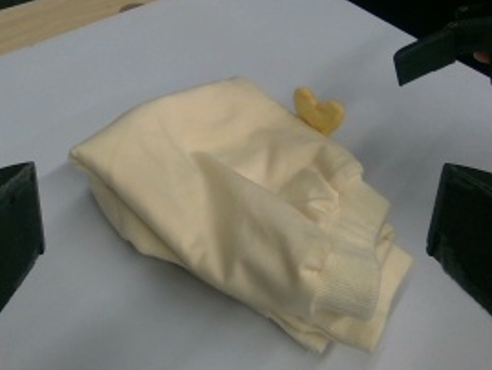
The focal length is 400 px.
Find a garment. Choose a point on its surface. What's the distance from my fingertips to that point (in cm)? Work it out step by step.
Where the fingertips would meet: pixel (233, 176), depth ≈ 11.4 cm
Garment: pixel (242, 206), depth ≈ 22.6 cm
Forward = object depth − fingertip depth = 22.6 − 11.4 = 11.2 cm
Right of the fingertips ≈ 1.5 cm
Down from the fingertips ≈ 2.4 cm
Straight-line distance = √(forward² + right² + down²) = √(11.2² + 1.5² + 2.4²) = 11.6 cm
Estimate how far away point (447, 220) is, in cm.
8.0
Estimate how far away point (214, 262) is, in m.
0.21
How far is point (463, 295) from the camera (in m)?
0.28
